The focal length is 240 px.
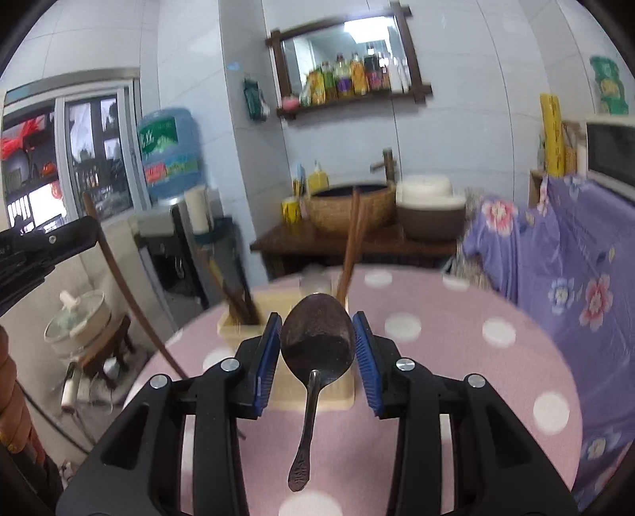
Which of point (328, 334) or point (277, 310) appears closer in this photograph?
point (328, 334)

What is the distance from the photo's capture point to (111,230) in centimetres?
80.9

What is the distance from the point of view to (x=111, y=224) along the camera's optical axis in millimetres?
808

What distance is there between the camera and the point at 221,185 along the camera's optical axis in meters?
1.007

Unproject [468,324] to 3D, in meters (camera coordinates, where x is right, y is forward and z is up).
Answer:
(0.280, 0.375, -0.125)

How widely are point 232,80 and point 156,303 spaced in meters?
1.128

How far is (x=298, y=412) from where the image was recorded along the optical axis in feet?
0.953

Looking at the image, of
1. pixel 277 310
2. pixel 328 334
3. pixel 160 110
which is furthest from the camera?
pixel 160 110

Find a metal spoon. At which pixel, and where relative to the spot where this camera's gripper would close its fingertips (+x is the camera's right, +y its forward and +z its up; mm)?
(318, 342), offset (-1, -28, -1)

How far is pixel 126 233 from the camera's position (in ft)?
2.903

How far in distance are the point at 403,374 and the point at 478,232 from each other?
758 millimetres

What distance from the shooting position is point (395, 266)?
84.1cm

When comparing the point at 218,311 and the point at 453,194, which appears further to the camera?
the point at 453,194

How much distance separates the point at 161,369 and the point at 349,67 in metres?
1.290

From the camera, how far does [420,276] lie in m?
0.563

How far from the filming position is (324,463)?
21.3 centimetres

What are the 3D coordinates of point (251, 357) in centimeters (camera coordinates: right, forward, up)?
(-2.5, 8.6, -3.9)

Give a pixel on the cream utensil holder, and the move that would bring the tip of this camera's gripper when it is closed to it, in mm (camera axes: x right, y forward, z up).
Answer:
(253, 317), offset (-83, 173, -43)

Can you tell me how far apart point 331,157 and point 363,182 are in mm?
211
